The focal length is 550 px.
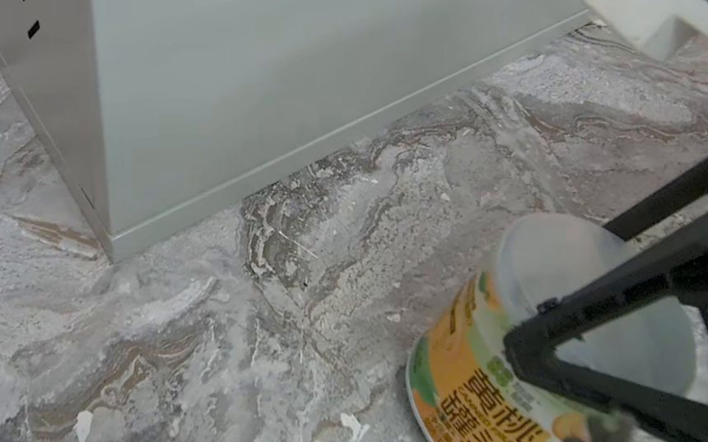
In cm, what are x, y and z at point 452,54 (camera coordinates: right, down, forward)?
(6.6, -10.9, 39.1)

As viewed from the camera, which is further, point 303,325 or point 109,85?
point 303,325

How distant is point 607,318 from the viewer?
0.177m

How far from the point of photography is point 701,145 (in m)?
0.477

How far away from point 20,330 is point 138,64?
0.134 meters

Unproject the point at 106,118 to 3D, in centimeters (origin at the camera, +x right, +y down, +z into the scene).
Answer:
(-9.8, -3.7, 20.4)

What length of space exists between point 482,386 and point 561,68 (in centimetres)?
34.7

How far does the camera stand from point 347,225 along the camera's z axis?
0.332 m

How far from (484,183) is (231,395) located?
0.213 metres

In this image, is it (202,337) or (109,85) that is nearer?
(109,85)

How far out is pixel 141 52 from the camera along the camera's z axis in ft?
0.633

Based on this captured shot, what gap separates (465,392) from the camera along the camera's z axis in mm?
232

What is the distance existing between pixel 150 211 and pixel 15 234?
0.074m

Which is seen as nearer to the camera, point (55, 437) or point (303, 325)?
point (55, 437)

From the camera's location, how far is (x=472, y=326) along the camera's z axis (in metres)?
0.227

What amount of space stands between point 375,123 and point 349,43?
0.312ft

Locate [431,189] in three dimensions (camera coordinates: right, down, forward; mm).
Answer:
(47, -20, 368)

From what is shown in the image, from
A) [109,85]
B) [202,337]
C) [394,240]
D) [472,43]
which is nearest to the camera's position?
[109,85]

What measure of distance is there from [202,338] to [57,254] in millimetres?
86

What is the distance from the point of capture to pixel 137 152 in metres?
0.230

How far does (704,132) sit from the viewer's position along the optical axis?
0.489 meters

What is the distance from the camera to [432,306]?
31.7 centimetres

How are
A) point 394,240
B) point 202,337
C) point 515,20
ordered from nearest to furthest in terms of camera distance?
point 202,337, point 394,240, point 515,20
